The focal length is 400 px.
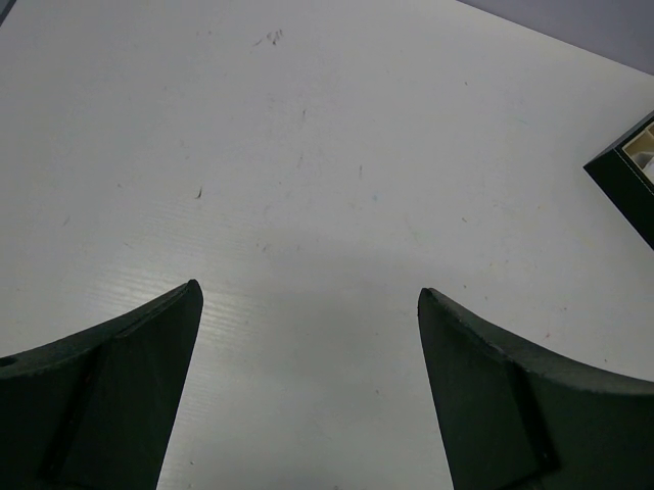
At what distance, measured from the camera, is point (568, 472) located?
6.3 centimetres

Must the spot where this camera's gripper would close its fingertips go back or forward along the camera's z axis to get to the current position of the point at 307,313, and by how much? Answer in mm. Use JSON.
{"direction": "forward", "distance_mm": 213}

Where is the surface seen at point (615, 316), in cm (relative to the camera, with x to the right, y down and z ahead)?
(32.6, 7.8, 44.4)

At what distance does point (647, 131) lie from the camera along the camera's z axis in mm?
489

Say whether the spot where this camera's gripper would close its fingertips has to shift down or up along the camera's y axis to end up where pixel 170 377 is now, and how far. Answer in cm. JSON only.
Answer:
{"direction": "down", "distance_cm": 2.2}

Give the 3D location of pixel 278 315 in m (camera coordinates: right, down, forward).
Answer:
(-0.042, 0.061, 0.356)

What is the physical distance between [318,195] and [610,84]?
49.3cm

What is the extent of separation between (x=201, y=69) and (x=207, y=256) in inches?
8.10

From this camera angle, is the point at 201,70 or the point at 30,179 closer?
the point at 30,179

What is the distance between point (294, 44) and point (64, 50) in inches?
9.24

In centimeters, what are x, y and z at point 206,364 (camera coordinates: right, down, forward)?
(-9.8, 9.7, 32.9)

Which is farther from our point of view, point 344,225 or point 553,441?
point 344,225

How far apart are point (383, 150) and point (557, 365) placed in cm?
38.4

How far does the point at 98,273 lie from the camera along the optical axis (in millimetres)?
331

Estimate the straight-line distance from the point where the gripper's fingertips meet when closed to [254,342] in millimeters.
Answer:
211

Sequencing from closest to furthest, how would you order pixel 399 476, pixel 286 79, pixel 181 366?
pixel 181 366 < pixel 399 476 < pixel 286 79

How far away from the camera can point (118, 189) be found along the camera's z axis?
35.7cm

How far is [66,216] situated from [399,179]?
1.046 feet

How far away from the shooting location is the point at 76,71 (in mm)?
383

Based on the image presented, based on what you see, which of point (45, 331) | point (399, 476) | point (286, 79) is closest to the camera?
point (45, 331)

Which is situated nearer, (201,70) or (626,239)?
(201,70)

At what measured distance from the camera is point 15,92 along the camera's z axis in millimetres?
363

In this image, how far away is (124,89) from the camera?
0.39 metres

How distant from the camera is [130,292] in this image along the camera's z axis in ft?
1.09

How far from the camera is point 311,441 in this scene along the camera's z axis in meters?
0.33

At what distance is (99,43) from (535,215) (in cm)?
50.6

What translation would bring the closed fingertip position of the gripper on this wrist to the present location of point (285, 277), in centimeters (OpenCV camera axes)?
(-3.1, 0.9, 21.9)
